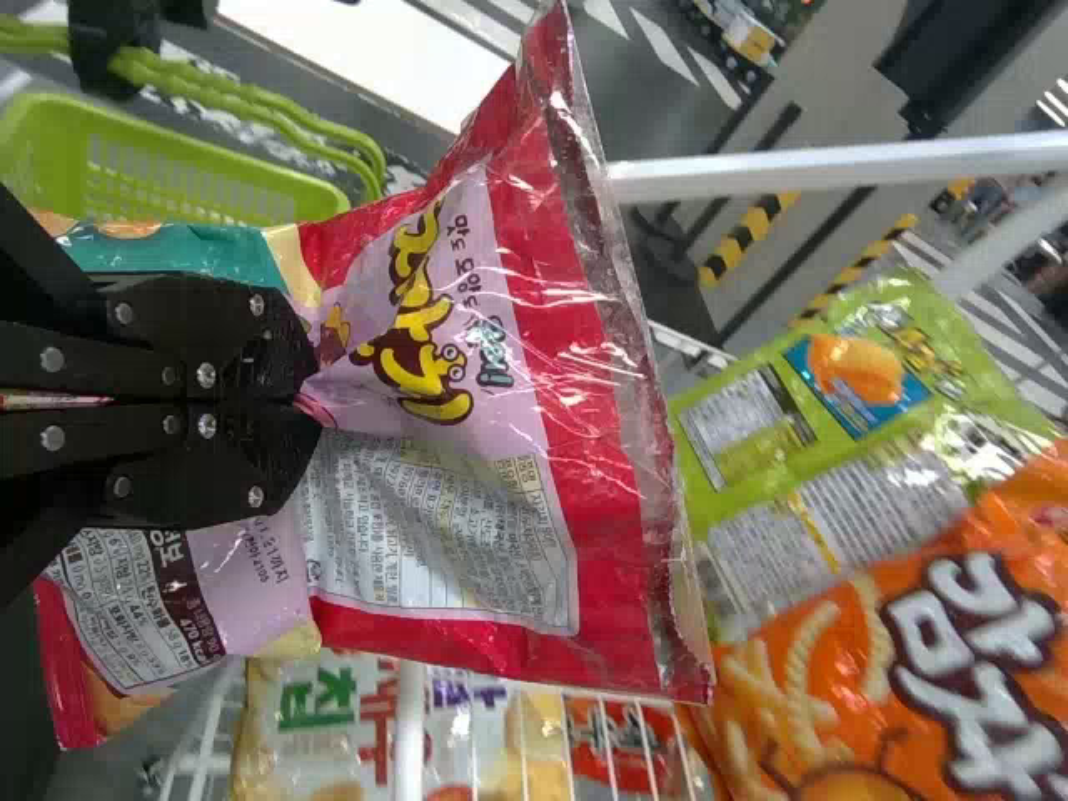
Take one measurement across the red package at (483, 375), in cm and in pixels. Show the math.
Physical size ≈ 8.7 cm
Opposite edges: (305, 406), (649, 348)
Size in pixels = sqrt((649 - 305)^2 + (406 - 348)^2) = 349 px
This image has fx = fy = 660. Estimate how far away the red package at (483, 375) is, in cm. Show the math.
Depth = focal length * physical size / size in pixels = 660 * 8.7 / 349 = 16.5 cm
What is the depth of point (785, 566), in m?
0.362
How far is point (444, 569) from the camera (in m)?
0.176
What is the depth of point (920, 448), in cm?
35.1
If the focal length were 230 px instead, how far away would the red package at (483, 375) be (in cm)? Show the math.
Depth = focal length * physical size / size in pixels = 230 * 8.7 / 349 = 5.7 cm
